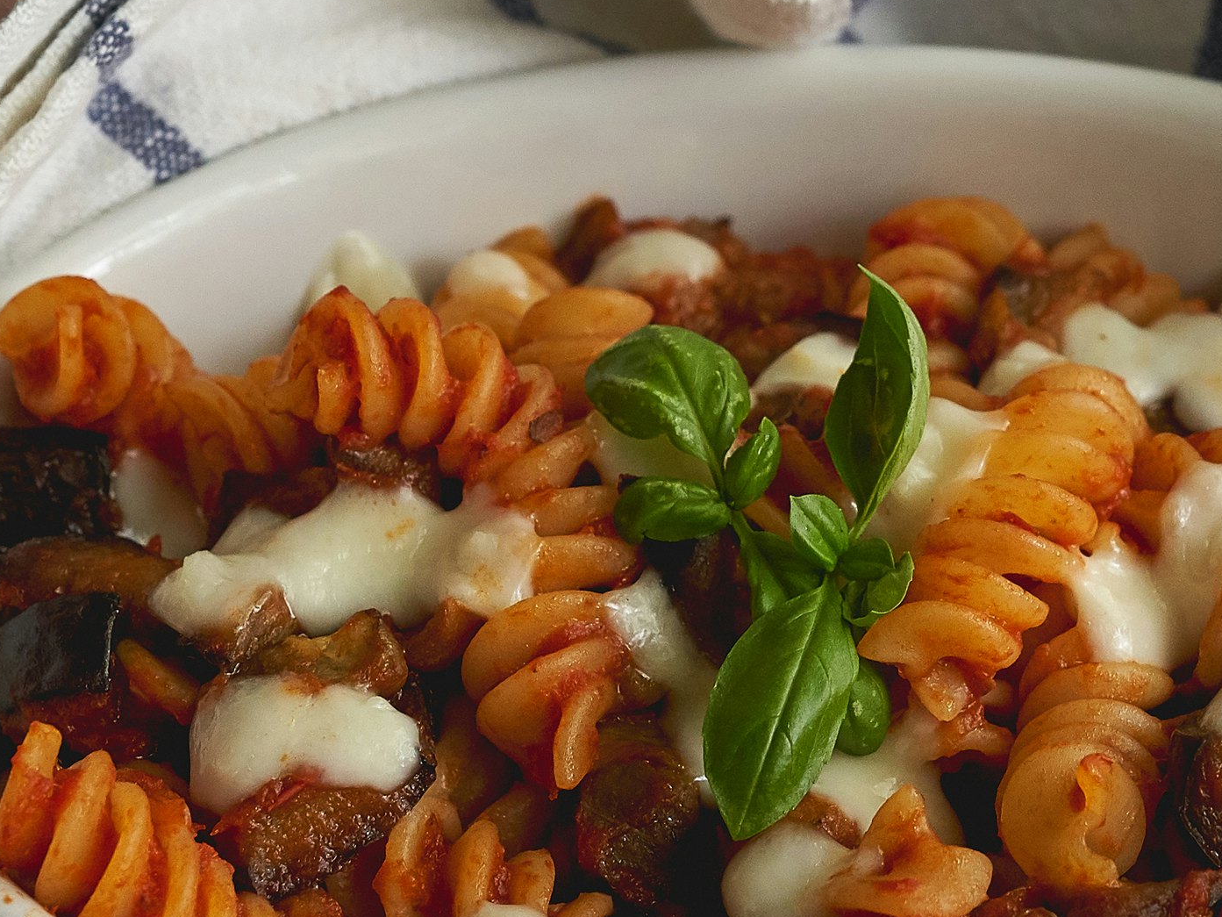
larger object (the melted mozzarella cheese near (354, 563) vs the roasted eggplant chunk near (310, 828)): the melted mozzarella cheese
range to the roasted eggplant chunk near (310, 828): 15.3 inches
